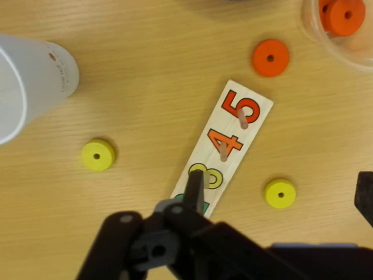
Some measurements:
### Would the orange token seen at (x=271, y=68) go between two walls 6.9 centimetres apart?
yes

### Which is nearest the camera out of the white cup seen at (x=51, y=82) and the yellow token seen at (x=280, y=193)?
The white cup is closer.

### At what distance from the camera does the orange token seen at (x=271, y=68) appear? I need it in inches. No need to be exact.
Depth: 11 inches.

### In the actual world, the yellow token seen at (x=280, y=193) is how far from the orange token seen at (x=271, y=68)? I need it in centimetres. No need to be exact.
Roughly 15 centimetres in a straight line.

